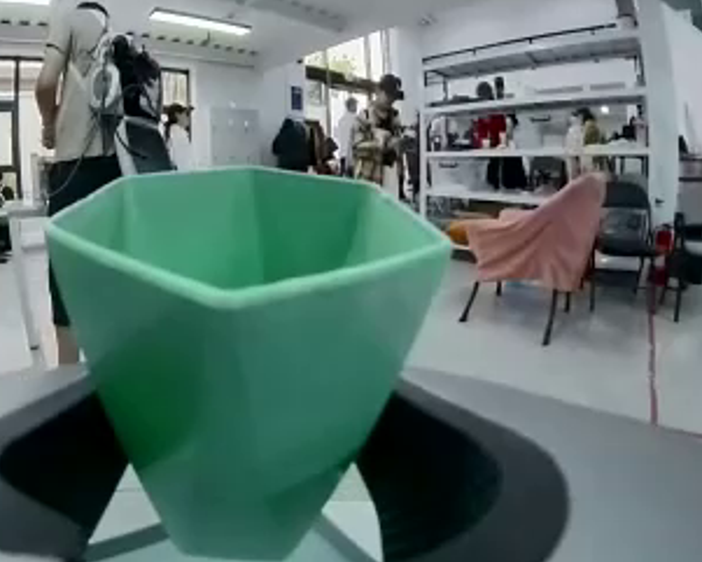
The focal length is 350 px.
Q: Between the spot at pixel (78, 145) and the spot at pixel (218, 115), which is further from where the shot was taken?
A: spot at pixel (218, 115)
Q: In the actual world, the spot at pixel (556, 73) is how far from the spot at pixel (59, 45)? [m] Digits only.
A: 4.34
Q: Camera-wise, the spot at pixel (59, 45) or the spot at pixel (556, 73), which is closer?
A: spot at pixel (59, 45)
Q: Assess if the spot at pixel (197, 33) is at a larger distance from the camera than the spot at pixel (399, 38). (yes/no)
A: No
Q: In this picture, how far from the camera is the spot at pixel (364, 29)? [m] Digits only.
A: 3.96
